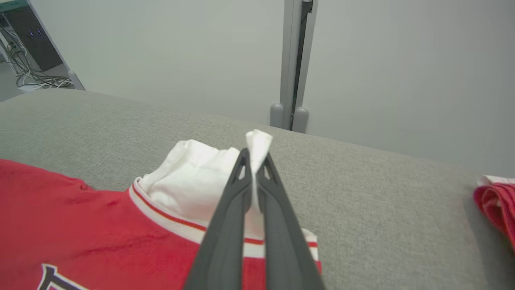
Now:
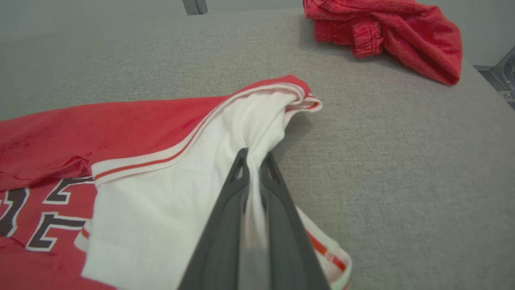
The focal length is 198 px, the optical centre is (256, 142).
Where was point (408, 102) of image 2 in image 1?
out of view
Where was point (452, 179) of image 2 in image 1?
out of view
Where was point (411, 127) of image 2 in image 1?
out of view
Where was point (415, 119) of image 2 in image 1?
out of view
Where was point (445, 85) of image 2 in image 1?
out of view
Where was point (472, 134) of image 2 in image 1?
out of view
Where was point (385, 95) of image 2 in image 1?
out of view
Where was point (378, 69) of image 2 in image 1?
out of view
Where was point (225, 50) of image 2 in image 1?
[372, 260]
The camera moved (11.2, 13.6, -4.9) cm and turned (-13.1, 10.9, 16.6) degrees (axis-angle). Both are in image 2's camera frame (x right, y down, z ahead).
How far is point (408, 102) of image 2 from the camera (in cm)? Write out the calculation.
Match in image 1: out of view, so can't triangulate
Depth ≈ 17.4 cm
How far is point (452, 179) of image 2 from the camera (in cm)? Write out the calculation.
Match in image 1: out of view, so can't triangulate
Depth ≈ 13.4 cm
